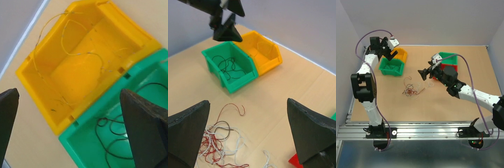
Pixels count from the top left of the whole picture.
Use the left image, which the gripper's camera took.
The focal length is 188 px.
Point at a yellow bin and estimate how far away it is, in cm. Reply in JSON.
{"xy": [39, 98], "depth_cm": 26.8}
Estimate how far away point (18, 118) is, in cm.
38.2
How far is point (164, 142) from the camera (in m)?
0.077
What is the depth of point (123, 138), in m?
0.281
